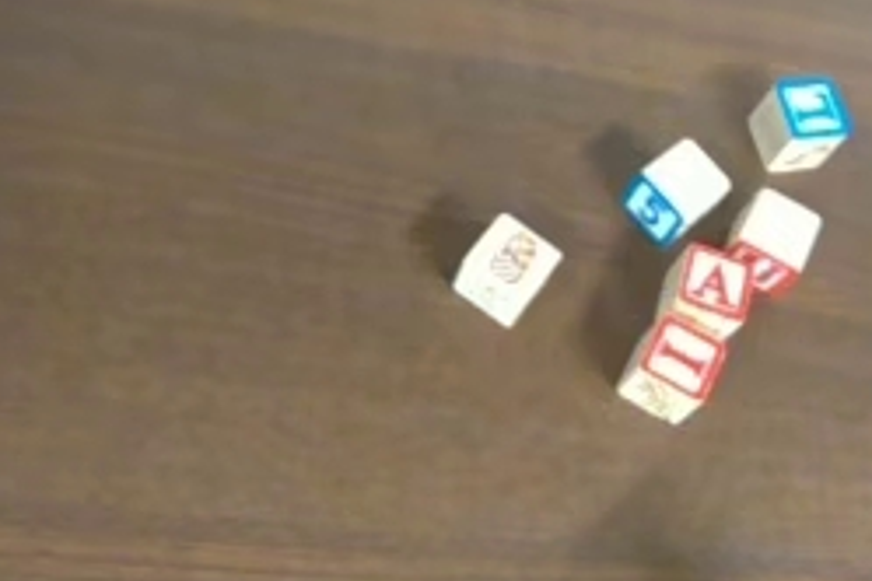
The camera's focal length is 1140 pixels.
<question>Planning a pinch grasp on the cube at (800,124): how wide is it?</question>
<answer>0.045 metres.</answer>
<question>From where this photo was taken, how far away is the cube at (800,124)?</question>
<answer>0.524 metres.</answer>
